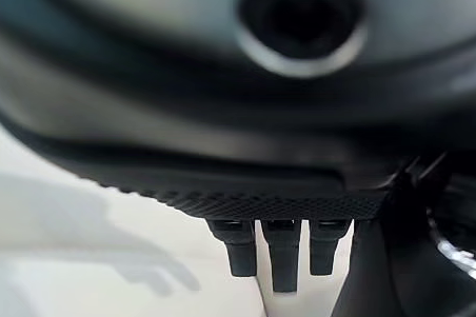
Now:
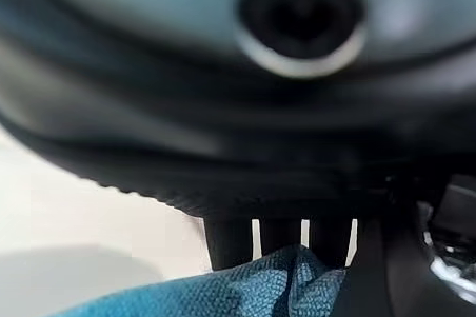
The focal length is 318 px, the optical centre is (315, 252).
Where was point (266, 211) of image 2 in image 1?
on the gripper
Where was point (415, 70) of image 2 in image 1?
on the gripper
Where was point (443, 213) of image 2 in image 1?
on the gripper
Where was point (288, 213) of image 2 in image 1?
on the gripper
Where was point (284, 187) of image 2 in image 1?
on the gripper
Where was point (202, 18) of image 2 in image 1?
on the gripper
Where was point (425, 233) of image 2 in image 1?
on the gripper
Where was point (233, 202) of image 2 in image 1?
on the gripper
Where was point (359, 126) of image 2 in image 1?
on the gripper
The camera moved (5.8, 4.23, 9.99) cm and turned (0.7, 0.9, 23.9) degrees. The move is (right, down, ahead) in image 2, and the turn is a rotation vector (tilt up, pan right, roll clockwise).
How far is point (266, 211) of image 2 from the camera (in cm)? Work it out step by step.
Same point in image 1: it moves with the camera, so can't triangulate
Depth ≈ 8.2 cm
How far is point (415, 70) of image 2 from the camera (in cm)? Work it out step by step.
Same point in image 1: it moves with the camera, so can't triangulate
Depth ≈ 4.9 cm
